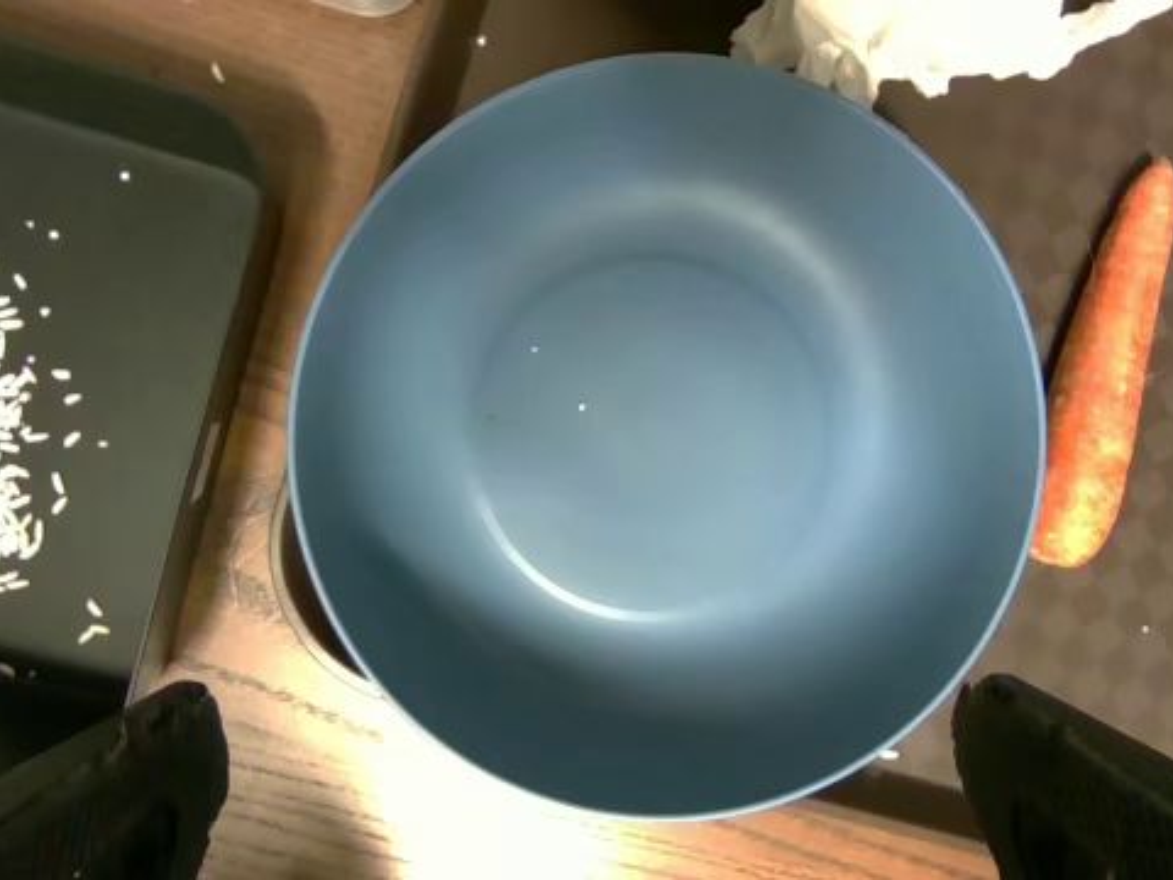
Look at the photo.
[request] To put the orange carrot dead centre, is aiming the camera a bit more to the left the correct fix?
[reply] No.
[request] Once the photo is flipped top to bottom, which side of the frame holds the white tissue, right or left?
[reply] Right.
[request] To swap the places of the orange carrot and the white tissue, which way in the image must the orange carrot move, left or right?
[reply] Left.
[request] The black tray near <147, 282> lands on which side, left or right, if the image is flipped side-to-side?
[reply] Right.
[request] For a grab at the centre of this view, which way would the grab be too far relative to the black tray near <147, 282>, right or left?
[reply] Right.
